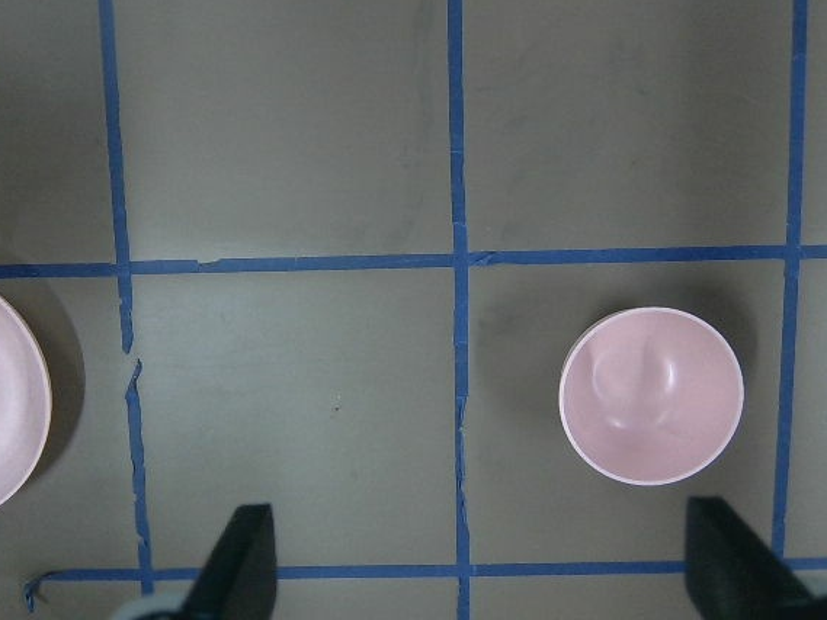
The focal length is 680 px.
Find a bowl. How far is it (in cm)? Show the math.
Position in the image: (650, 388)
Edges: (560, 396), (743, 396)
Apparent span = 743 - 560 = 183 px
True span ≈ 11.8 cm
Distance from the camera = focal length · true span / apparent span = 680 · 11.8 / 183 = 43.8 cm
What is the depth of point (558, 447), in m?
0.499
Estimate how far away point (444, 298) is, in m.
0.484
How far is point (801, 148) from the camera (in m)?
0.466
